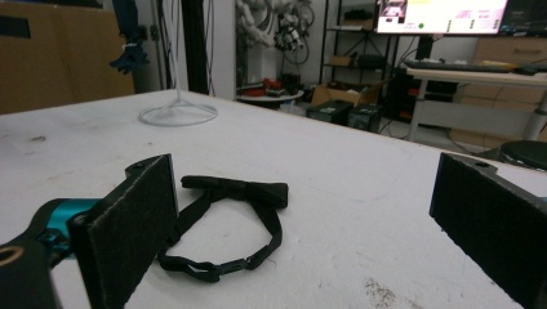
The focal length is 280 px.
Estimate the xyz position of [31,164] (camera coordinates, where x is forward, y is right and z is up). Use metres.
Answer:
(0.316, -0.275, -0.011)

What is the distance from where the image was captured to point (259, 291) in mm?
168

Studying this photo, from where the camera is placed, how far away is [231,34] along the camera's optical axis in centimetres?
221.5

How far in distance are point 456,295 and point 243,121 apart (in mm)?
381

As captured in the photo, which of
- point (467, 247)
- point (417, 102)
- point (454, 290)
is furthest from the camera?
point (417, 102)

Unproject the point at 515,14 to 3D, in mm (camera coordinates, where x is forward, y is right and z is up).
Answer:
(1339, 1164, 675)

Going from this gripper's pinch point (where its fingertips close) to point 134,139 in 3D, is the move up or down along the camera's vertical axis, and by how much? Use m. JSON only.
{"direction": "up", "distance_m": 0.030}

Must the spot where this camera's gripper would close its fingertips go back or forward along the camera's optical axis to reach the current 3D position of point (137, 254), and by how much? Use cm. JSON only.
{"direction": "back", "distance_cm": 4.4}

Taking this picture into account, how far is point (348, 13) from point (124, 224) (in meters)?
3.20

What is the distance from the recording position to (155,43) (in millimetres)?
1910

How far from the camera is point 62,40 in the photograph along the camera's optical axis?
153.1 centimetres

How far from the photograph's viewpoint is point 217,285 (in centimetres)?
17.1

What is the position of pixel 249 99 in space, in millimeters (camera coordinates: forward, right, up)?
(2901, -243, 572)

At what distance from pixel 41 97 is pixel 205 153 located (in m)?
1.70

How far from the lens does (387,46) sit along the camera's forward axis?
2.78 metres

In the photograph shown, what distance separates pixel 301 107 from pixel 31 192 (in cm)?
278.7

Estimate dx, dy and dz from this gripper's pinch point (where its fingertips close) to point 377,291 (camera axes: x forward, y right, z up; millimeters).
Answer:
(58, 55, -75)

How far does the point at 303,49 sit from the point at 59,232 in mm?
3449

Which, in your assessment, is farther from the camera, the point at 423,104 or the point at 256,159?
the point at 423,104

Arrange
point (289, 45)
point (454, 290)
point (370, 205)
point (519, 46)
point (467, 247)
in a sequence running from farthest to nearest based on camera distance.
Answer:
point (289, 45) → point (519, 46) → point (370, 205) → point (454, 290) → point (467, 247)

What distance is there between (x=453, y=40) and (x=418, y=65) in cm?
144.4

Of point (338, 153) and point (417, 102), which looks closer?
point (338, 153)

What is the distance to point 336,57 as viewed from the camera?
291.1cm

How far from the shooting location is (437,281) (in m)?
0.18

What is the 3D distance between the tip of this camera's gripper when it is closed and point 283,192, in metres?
0.14

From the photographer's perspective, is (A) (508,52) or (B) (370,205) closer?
(B) (370,205)

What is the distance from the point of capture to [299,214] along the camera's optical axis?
9.49 inches
